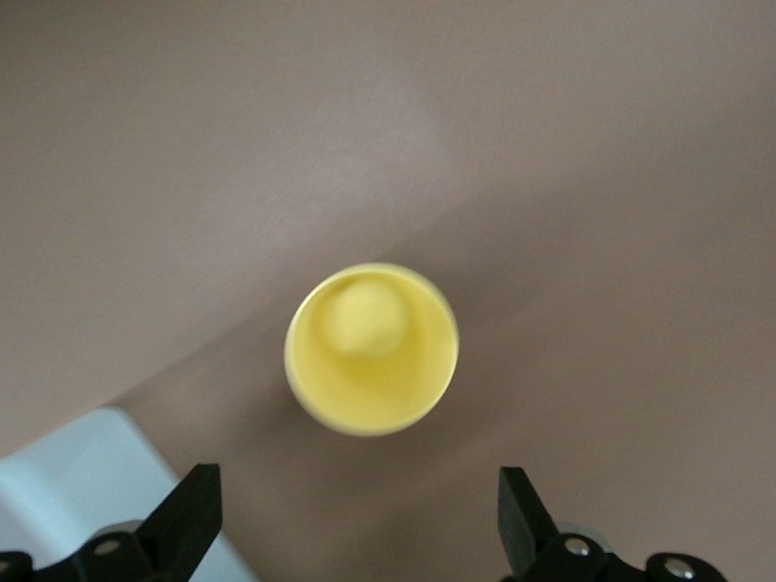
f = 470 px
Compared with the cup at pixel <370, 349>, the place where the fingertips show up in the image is lower.
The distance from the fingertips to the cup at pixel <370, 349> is 129 mm.
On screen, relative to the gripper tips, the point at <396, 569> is lower.
